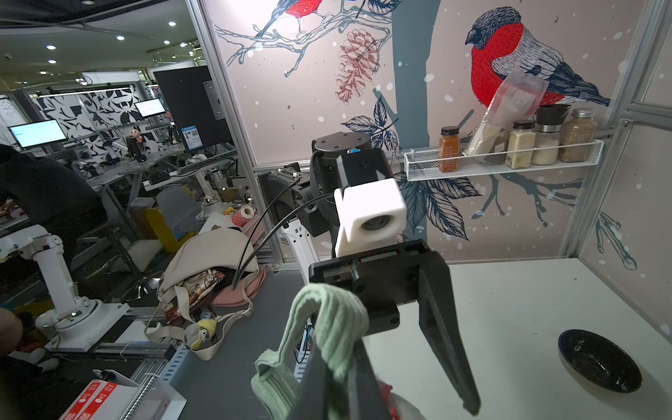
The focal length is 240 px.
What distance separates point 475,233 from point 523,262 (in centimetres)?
15.8

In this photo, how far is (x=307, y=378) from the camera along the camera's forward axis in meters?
0.071

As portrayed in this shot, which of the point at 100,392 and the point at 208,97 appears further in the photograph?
the point at 208,97

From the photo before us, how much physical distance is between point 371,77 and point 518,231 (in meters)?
0.681

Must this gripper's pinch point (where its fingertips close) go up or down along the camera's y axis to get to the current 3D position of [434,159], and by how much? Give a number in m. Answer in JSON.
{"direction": "up", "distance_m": 0.176}

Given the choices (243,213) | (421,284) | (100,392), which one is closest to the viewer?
(421,284)

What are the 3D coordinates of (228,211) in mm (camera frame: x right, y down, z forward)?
(-530, 17, 1152)

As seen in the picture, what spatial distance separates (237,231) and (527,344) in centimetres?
93.3

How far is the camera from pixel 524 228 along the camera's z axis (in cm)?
79.5

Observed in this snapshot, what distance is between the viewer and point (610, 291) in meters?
0.637

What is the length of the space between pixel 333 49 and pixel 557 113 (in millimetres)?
563

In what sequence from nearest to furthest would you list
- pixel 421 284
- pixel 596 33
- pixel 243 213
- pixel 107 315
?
pixel 421 284 < pixel 596 33 < pixel 107 315 < pixel 243 213

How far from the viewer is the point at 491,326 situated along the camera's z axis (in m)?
0.610

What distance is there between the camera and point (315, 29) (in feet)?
1.987

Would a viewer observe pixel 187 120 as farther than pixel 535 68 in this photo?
Yes

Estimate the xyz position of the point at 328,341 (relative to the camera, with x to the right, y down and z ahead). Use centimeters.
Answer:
(-0.3, 4.1, 7.7)

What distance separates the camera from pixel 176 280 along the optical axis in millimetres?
766

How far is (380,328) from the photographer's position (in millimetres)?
211

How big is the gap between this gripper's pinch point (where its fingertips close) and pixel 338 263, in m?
0.102

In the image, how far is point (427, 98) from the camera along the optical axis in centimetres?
65.1

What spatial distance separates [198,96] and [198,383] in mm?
775

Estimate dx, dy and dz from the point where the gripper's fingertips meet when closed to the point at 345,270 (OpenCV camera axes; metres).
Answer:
(0.006, -0.003, 0.098)

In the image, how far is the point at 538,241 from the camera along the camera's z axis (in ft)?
2.656

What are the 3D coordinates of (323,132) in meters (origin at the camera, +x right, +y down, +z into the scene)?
(-0.042, -0.215, 0.726)

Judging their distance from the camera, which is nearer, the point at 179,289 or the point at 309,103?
the point at 309,103

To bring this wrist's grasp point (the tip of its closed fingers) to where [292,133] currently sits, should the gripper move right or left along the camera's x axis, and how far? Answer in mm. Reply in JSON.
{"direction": "left", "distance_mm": 140}

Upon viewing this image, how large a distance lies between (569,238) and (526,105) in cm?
49.8
